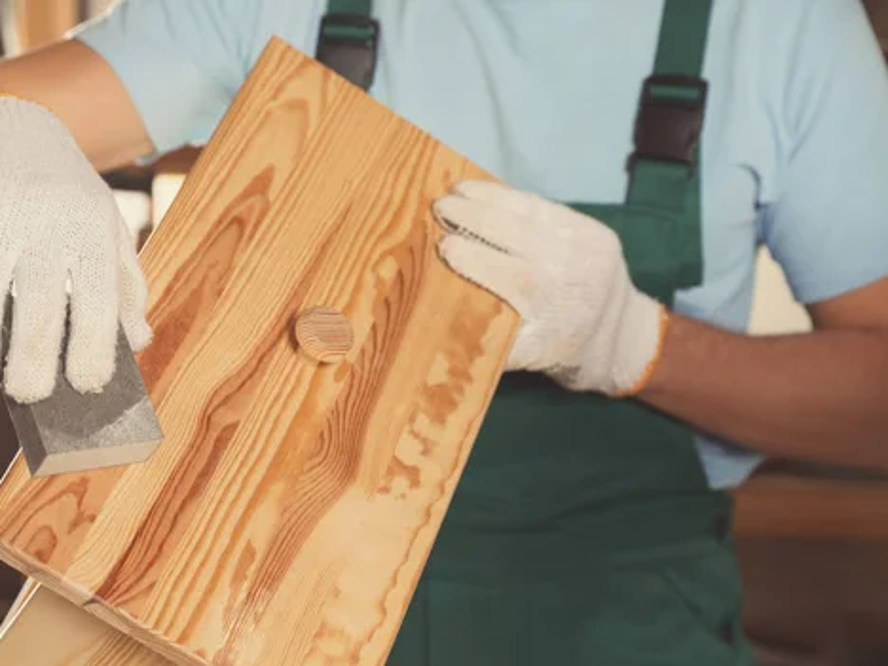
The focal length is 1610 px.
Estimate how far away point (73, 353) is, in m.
0.914
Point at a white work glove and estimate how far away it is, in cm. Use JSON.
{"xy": [25, 251], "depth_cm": 94.6}
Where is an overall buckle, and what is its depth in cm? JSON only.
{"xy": [670, 120], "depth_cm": 128.5}
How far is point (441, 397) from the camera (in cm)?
101.5
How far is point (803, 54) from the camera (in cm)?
131.7
